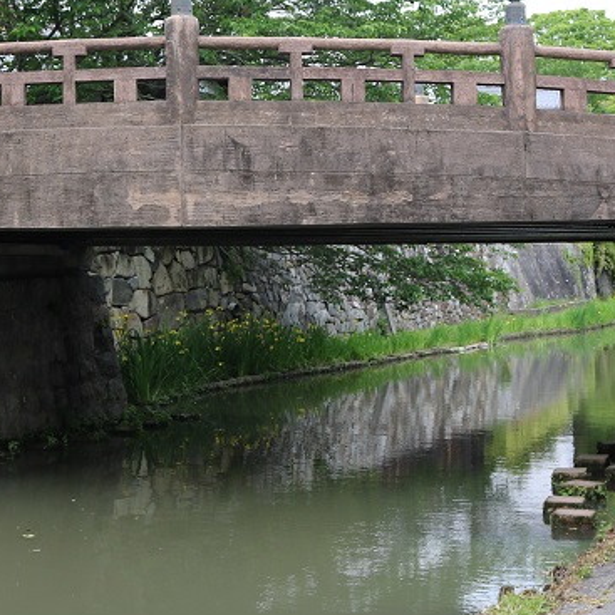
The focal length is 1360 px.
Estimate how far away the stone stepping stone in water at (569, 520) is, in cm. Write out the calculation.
Opposite edges: (547, 517), (596, 521)
Physical size ≈ 38.9 cm
Size in pixels = √((596 − 547)² + (521 − 517)²) = 49 px
Depth = focal length × physical size ÷ size in pixels = 1360 × 38.9 ÷ 49 = 1079.7 cm
